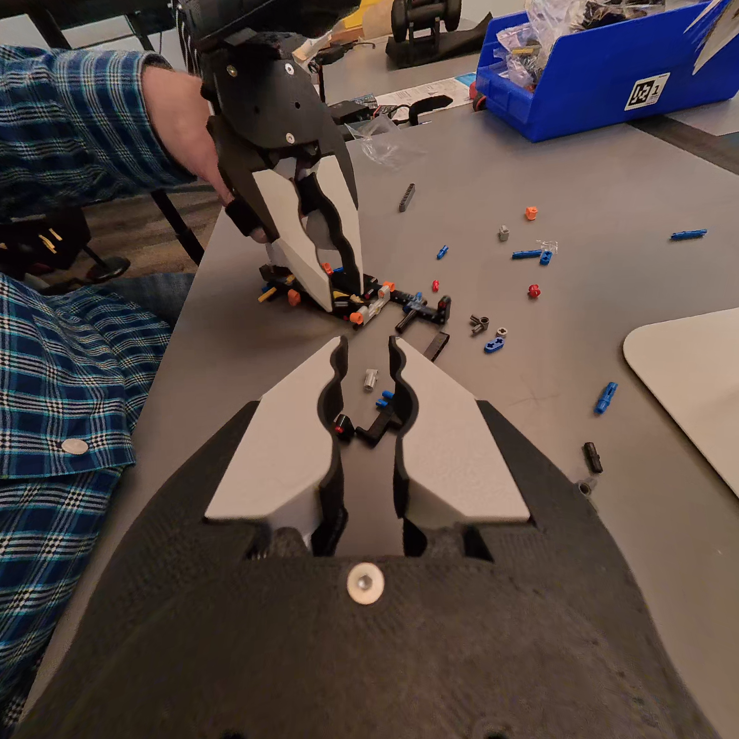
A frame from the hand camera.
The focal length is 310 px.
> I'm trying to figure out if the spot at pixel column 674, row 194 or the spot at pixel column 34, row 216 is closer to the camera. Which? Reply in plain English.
The spot at pixel column 674, row 194 is the nearer one.
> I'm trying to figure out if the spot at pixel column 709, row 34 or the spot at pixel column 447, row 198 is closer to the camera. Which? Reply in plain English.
The spot at pixel column 709, row 34 is the nearer one.
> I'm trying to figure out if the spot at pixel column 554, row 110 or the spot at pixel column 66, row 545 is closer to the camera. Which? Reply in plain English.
The spot at pixel column 66, row 545 is the nearer one.
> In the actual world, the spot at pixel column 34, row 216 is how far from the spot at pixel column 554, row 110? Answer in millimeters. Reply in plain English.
About 1703 mm.
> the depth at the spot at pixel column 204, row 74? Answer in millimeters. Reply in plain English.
Close to 187 mm.
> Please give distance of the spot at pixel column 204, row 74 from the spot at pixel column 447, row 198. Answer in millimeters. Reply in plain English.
Just about 270 mm.
